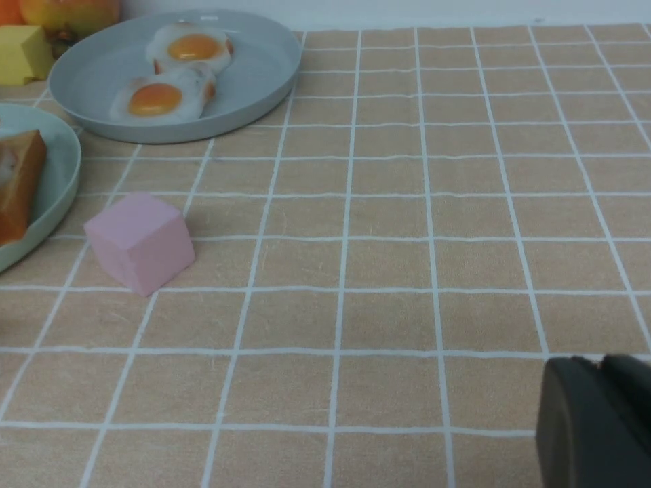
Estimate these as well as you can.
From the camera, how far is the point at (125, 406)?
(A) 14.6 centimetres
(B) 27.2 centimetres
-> (B) 27.2 centimetres
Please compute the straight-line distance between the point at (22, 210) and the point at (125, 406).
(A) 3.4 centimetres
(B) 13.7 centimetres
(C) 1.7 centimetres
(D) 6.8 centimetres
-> (B) 13.7 centimetres
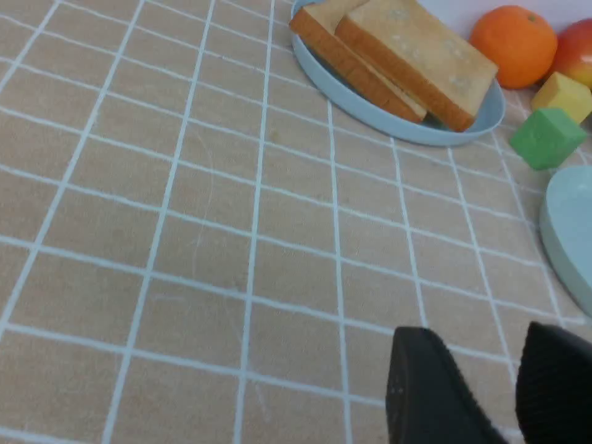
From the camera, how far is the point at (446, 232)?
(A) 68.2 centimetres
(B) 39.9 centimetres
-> (B) 39.9 centimetres
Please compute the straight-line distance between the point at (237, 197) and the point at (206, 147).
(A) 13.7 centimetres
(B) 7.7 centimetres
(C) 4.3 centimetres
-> (C) 4.3 centimetres
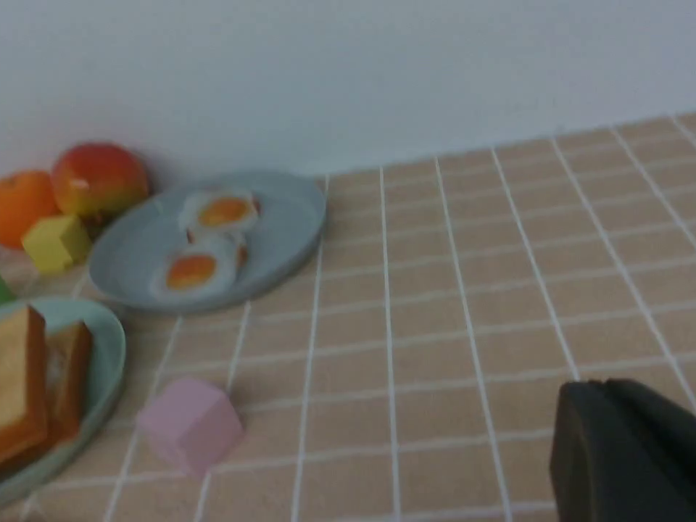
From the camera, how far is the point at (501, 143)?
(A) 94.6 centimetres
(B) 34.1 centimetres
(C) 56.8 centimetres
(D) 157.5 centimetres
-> (C) 56.8 centimetres
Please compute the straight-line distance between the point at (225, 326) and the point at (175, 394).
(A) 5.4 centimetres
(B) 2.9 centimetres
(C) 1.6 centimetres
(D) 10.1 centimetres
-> (D) 10.1 centimetres
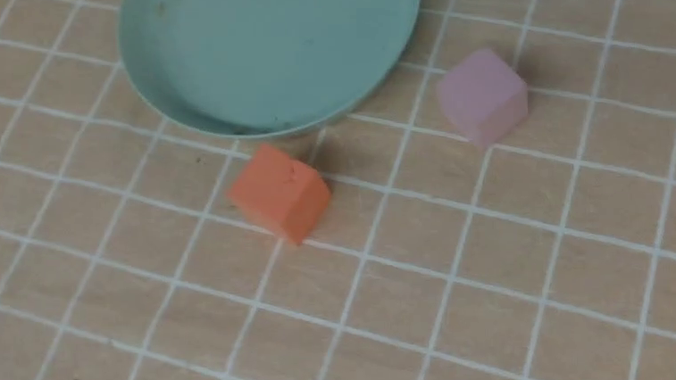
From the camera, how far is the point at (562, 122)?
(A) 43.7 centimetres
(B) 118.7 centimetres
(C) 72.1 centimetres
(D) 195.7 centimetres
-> (A) 43.7 centimetres
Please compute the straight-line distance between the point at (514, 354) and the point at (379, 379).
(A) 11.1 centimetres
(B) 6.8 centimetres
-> (B) 6.8 centimetres
